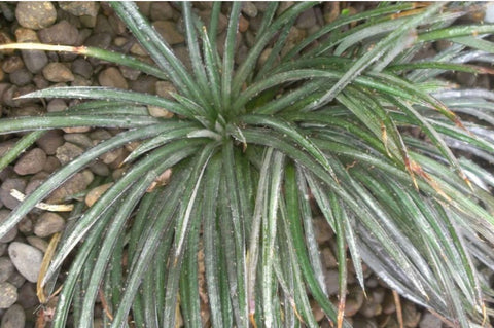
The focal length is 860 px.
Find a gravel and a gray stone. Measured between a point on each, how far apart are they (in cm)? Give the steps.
Gravel: at (26, 259), depth: about 57.1 cm
Gray stone: at (72, 186), depth: about 58.0 cm
Gap in the image plane: about 5.7 cm
Depth gap = 58.0 - 57.1 = 0.9 cm
Distance = sqrt(gap in the image plane^2 + depth gap^2) = sqrt(5.7^2 + 0.9^2) = 5.8 cm
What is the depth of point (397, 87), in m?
0.507
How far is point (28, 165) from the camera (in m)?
0.574
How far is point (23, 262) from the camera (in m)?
0.571
